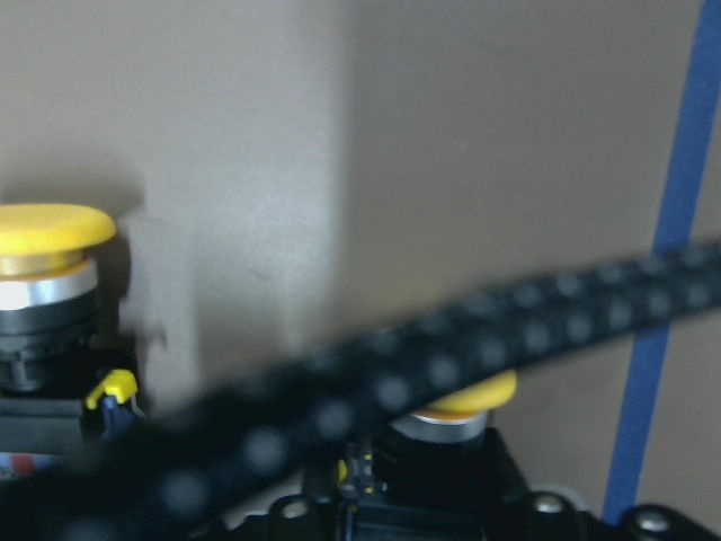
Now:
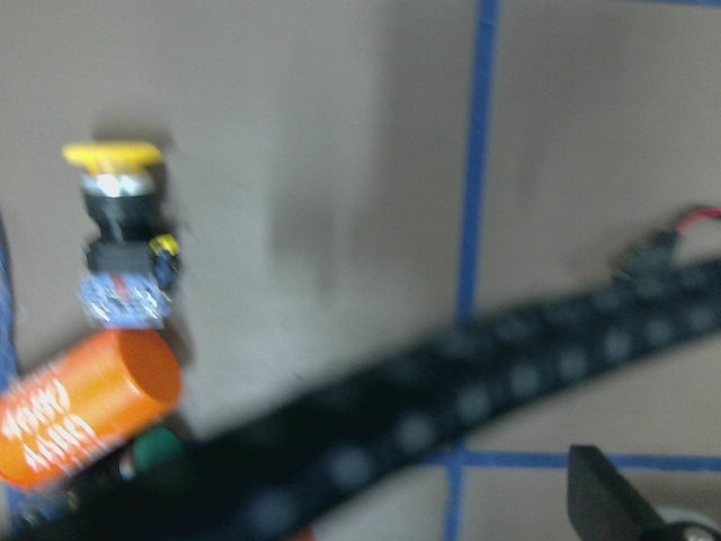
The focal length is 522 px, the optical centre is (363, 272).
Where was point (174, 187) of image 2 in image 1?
[138, 275]
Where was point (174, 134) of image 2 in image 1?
[141, 187]
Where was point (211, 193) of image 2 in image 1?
[200, 285]
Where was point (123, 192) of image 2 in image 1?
[33, 298]
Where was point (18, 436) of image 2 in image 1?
out of view
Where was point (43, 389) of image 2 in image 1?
out of view
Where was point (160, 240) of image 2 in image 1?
[107, 374]
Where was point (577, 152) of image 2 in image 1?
out of view
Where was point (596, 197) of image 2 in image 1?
out of view
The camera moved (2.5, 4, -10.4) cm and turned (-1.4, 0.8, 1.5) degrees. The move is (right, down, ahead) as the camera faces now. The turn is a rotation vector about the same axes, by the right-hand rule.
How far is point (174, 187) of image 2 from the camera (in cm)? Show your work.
In image 1: (138, 275)
Lens distortion: small
Corrected for the turn = (138, 275) rotated by (1.4, -0.8, -1.5) degrees = (129, 268)
Parallax in y = 268 - 187 = 81 px
Pixels from centre = 268 - 272 = -4 px
Depth = (focal length * move down - pixels from centre * move ahead) / parallax = (522 * 4 - (-4) * (-10.4)) / 81 = (2088 - 41.6) / 81 = 2046.4 / 81 = 25.3 cm
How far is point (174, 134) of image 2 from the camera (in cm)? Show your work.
In image 1: (141, 187)
Lens distortion: small
Corrected for the turn = (141, 187) rotated by (1.4, -0.8, -1.5) degrees = (129, 179)
Parallax in x = 129 - 174 = -45 px
Pixels from centre = 129 - 363 = -234 px
Depth = (focal length * move right - pixels from centre * move ahead) / parallax = (522 * 2.5 - (-234) * (-10.4)) / (-45) = (1305 - 2433.6) / (-45) = -1128.6 / (-45) = 25.1 cm
